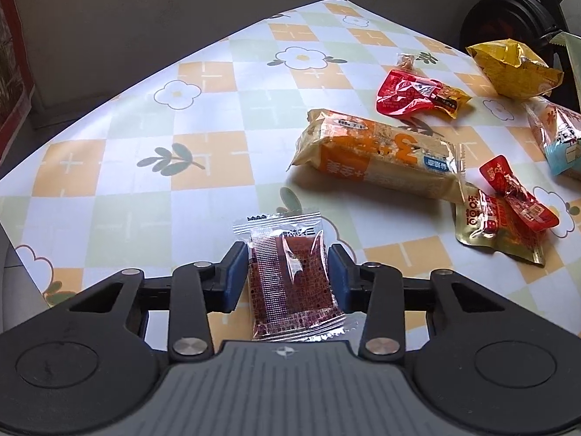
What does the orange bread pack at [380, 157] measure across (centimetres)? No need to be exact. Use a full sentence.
The span of the orange bread pack at [380, 157] from edge to edge is 4 centimetres.
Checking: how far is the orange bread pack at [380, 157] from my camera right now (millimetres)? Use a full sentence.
From the viewpoint of this photo, the orange bread pack at [380, 157] is 206 millimetres away.
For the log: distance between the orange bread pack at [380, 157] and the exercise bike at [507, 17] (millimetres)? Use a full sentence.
The real-world distance between the orange bread pack at [380, 157] and the exercise bike at [507, 17] is approximately 1228 millimetres.
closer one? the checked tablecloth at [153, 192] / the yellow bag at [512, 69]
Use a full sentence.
Out of the checked tablecloth at [153, 192] and the yellow bag at [512, 69], closest to the camera is the checked tablecloth.
